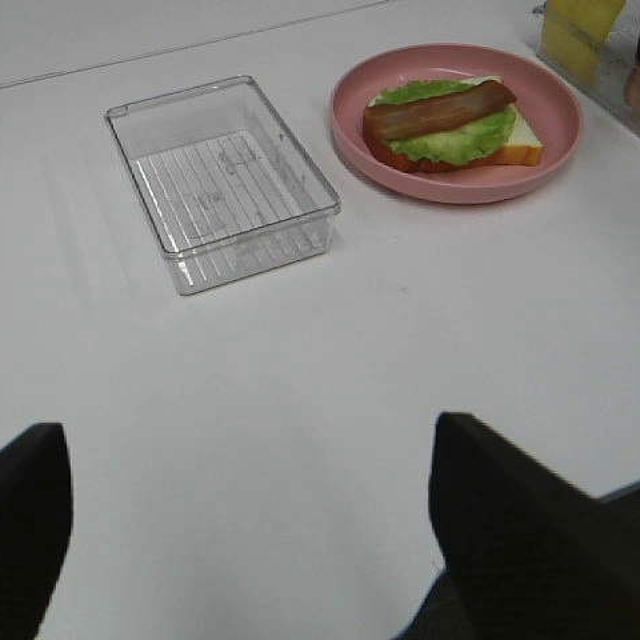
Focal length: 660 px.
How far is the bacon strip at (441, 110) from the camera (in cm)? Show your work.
Physical span: about 12.7 cm
Opposite edges: (366, 127), (513, 95)
Span in pixels = sqrt((513 - 366)^2 + (127 - 95)^2) = 150 px
Depth = focal length * physical span / span in pixels = 660 * 12.7 / 150 = 55.9 cm
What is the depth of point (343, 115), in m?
0.595
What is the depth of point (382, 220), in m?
0.520
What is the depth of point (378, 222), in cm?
51.9
